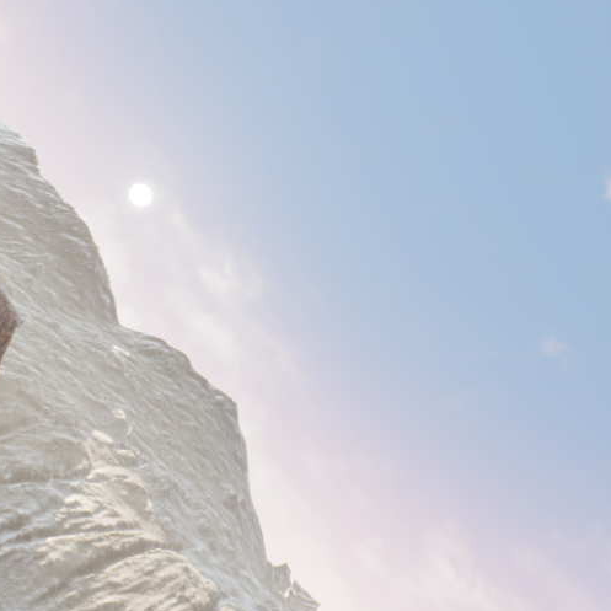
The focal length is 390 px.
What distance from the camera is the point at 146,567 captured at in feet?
133

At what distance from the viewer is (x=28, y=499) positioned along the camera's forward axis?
35794 mm

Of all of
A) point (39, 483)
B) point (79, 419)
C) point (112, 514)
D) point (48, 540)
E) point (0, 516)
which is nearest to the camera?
point (0, 516)

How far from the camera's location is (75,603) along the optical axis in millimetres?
31569

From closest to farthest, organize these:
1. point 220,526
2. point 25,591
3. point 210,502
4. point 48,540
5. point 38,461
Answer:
point 25,591, point 48,540, point 38,461, point 220,526, point 210,502

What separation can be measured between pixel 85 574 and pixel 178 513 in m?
26.8

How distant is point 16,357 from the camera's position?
5274cm

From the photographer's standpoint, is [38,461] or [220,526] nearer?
[38,461]

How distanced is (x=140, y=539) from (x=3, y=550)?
16.7 meters

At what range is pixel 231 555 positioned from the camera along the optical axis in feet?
223

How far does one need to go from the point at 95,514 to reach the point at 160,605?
38.3 ft

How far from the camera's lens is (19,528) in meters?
32.9

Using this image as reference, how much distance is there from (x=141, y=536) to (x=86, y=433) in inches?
716

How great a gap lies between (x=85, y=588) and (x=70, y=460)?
1704 cm

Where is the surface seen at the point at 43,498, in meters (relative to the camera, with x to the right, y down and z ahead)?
(-25.46, 18.38, 37.43)

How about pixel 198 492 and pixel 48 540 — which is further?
pixel 198 492

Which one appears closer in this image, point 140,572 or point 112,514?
point 140,572

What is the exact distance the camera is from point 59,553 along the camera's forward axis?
3368 centimetres

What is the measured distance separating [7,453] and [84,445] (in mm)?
13330

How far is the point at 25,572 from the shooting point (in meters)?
30.1

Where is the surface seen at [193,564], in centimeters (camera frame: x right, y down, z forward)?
(-1400, 3123, 4904)

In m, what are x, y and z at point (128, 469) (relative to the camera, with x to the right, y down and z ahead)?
(-26.67, 23.93, 58.25)

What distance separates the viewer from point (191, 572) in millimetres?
45448
